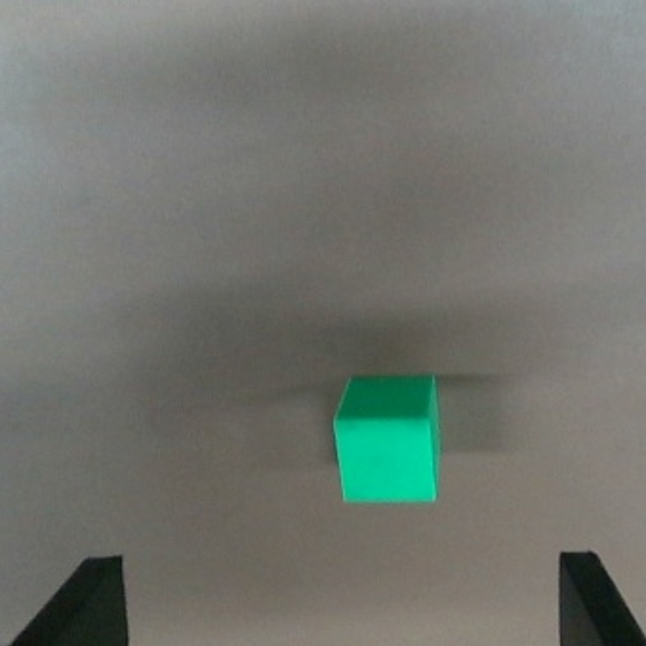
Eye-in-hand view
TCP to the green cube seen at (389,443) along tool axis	10.3 cm
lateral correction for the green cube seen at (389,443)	right
